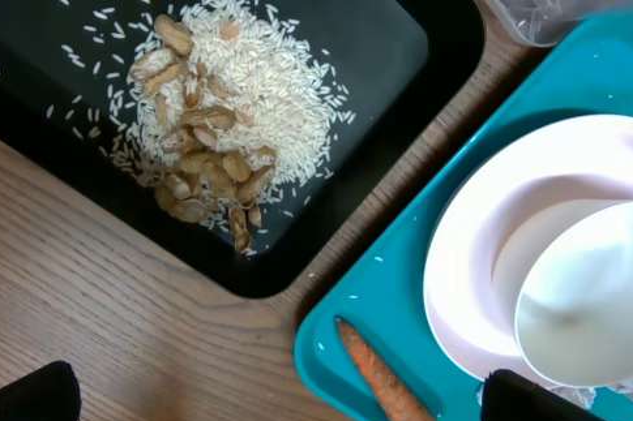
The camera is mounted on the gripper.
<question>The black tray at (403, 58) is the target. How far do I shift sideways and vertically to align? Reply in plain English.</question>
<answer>Relative to where the gripper currently aims, the black tray at (403, 58) lies 2.7 inches right and 2.3 inches up.</answer>
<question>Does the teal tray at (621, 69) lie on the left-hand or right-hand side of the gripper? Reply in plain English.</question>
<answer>To center on the teal tray at (621, 69), the arm must translate right.</answer>
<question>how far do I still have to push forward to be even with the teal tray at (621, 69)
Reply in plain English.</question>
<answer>For the fingertips to be even with the teal tray at (621, 69), the arm must advance 7.6 inches.</answer>
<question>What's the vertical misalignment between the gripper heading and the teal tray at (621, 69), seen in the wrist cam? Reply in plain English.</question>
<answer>The vertical component of the teal tray at (621, 69)'s offset from the gripper axis, in the wrist image, is 2.0 inches up.</answer>
